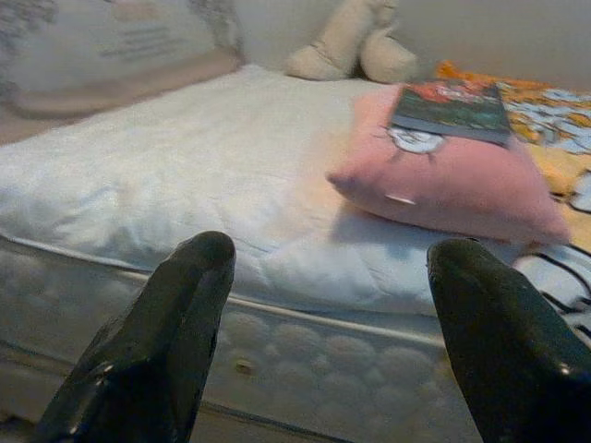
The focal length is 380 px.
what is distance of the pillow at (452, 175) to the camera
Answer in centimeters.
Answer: 41.8
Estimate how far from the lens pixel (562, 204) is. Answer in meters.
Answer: 0.505
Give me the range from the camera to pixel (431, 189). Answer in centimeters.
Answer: 41.8
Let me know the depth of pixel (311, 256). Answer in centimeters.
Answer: 47.4
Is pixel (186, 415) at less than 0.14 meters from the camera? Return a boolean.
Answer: True
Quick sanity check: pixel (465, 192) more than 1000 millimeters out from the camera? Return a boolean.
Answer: False
